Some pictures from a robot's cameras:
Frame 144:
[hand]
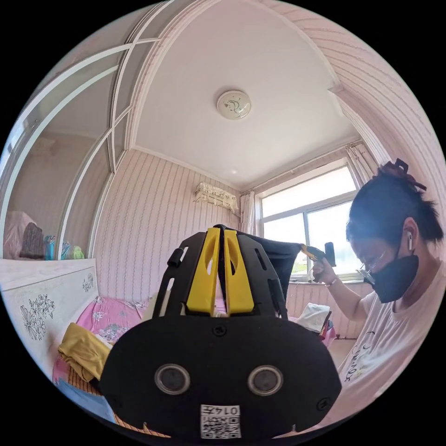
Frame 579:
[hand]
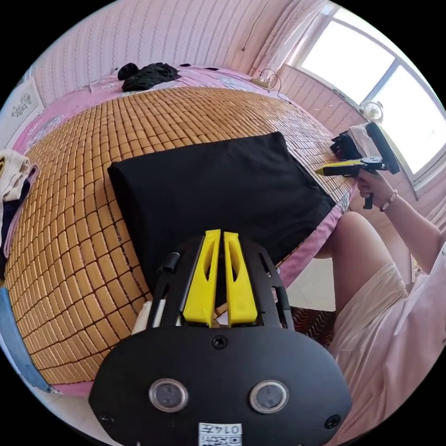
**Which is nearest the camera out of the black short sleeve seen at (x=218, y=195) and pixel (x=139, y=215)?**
pixel (x=139, y=215)

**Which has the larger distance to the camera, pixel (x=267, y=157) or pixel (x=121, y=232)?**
pixel (x=267, y=157)

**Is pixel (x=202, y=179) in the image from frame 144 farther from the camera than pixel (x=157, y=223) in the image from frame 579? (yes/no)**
yes

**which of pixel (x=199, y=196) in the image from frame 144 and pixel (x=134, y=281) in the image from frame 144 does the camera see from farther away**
pixel (x=199, y=196) in the image from frame 144

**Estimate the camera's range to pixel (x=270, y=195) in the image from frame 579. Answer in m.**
about 0.3 metres

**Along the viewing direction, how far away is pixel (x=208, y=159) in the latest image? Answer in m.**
about 0.3 metres

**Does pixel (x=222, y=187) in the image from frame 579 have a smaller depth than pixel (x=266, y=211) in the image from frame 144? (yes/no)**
yes

